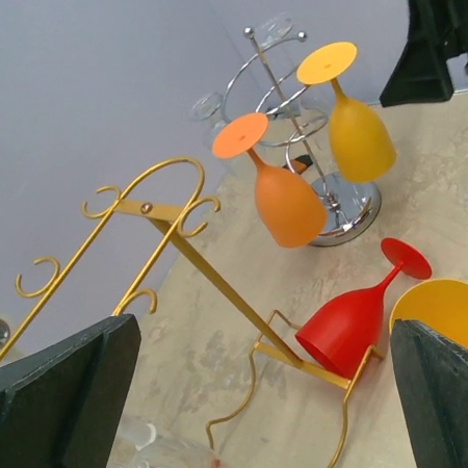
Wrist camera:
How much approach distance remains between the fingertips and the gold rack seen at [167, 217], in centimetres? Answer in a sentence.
The forward offset of the gold rack from the gripper's fingertips along the approach axis is 14.7 centimeters.

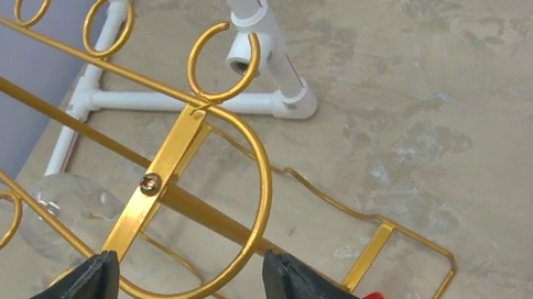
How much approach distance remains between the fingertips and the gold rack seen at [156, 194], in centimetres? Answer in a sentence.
The forward offset of the gold rack from the gripper's fingertips along the approach axis is 3.8 centimeters.

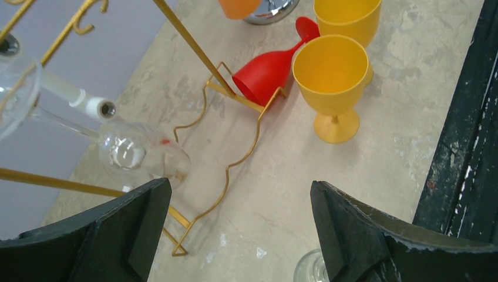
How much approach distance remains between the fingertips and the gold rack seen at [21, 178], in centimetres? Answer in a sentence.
The forward offset of the gold rack from the gripper's fingertips along the approach axis is 5.2 centimeters.

